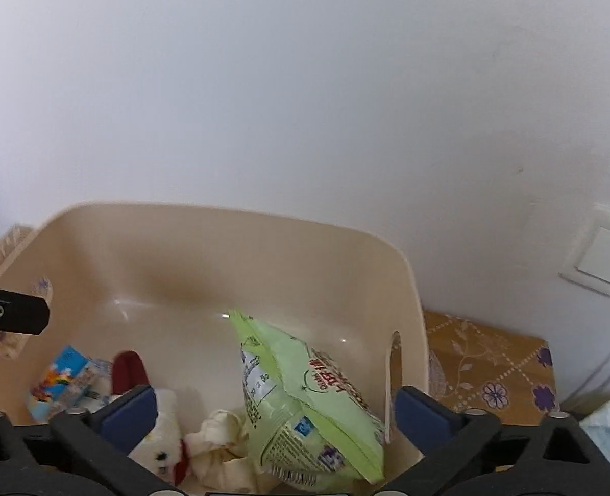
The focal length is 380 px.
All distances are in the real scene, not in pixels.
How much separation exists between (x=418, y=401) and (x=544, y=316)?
31.2 centimetres

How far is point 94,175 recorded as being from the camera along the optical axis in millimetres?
370

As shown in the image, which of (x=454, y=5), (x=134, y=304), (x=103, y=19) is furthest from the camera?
(x=134, y=304)

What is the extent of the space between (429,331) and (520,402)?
11.6 centimetres

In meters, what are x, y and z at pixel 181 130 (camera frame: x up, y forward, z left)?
(0.108, 0.312, 0.108)

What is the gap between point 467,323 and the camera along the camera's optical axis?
353mm

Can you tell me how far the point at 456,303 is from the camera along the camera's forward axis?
0.355 m

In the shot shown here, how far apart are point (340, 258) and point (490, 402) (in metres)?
0.188

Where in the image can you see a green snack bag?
[310,403]

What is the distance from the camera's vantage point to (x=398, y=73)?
0.243 metres

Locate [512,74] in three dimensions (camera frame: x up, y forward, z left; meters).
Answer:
(0.127, 0.218, -0.146)

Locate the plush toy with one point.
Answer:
(162,439)

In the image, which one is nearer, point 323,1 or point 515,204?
point 323,1

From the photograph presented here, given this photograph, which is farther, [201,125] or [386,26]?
[201,125]

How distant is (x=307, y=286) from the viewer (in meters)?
0.313

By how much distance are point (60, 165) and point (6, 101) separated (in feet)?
0.372

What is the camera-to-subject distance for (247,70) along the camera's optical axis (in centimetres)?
26.8

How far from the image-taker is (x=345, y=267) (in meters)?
0.289

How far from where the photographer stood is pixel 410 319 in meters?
0.223
